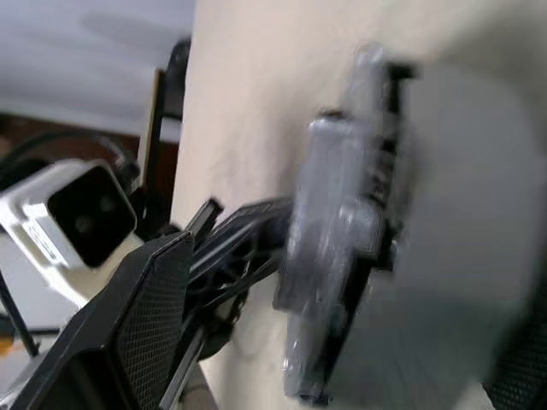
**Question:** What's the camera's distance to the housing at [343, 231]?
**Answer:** 7.3 centimetres.

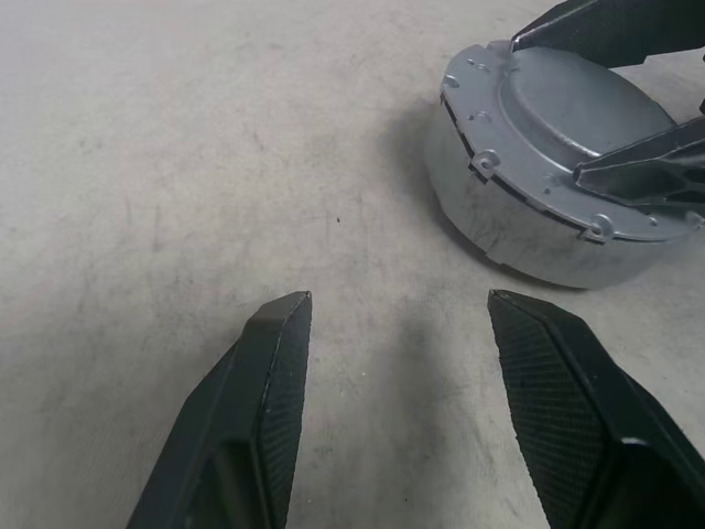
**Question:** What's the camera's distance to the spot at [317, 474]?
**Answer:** 9.7 centimetres.

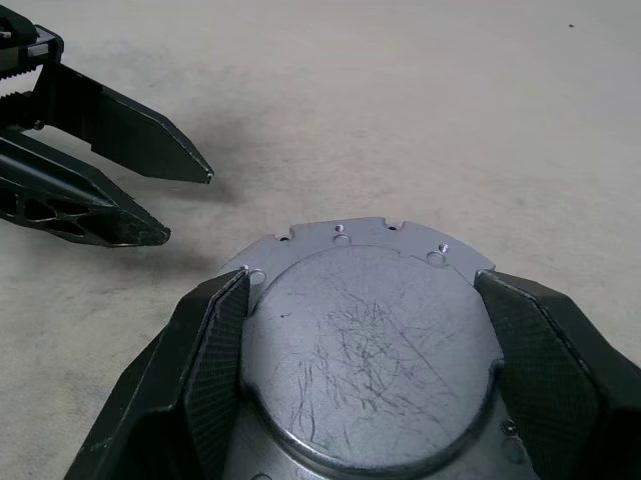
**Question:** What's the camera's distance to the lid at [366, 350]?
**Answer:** 8.9 centimetres.

